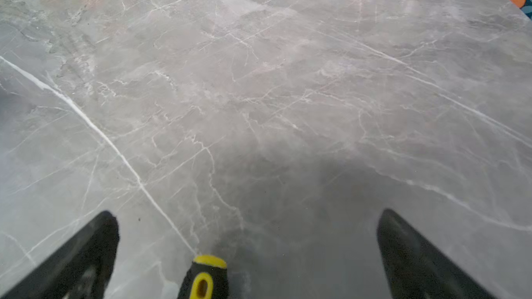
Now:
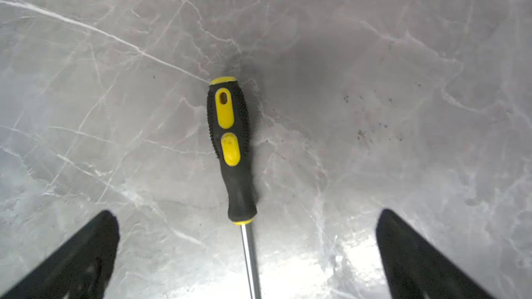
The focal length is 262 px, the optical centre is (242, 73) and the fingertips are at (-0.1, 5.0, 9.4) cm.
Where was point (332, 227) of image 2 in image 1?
out of view
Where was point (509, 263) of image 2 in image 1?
out of view
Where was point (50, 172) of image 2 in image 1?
out of view
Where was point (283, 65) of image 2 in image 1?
[287, 267]
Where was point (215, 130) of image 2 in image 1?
out of view
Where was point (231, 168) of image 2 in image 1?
out of view
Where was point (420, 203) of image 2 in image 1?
out of view
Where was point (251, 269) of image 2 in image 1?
out of view
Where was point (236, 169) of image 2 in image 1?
out of view
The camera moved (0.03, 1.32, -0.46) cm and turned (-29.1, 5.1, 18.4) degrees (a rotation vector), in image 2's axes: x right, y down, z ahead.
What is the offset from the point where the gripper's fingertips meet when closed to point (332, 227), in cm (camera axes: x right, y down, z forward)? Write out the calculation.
Match in image 1: out of view, so can't triangulate
Depth ≈ 15.9 cm
Right of the camera ≈ 5.4 cm
Down from the camera ≈ 8.8 cm
Offset = (right, down, depth) − fingertips = (5.4, 8.8, 15.9) − (-0.1, 5.0, 9.4) = (5.5, 3.8, 6.5) cm
Would closing now pinch that exact spot? no
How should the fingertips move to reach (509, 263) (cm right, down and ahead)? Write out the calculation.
Match in image 1: out of view, so can't triangulate
Depth ≈ 14.2 cm
Right of the camera ≈ 14.5 cm
Down from the camera ≈ 9.7 cm
Offset = (right, down, depth) − fingertips = (14.5, 9.7, 14.2) − (-0.1, 5.0, 9.4) = (14.6, 4.7, 4.8) cm
Would closing now pinch that exact spot? no
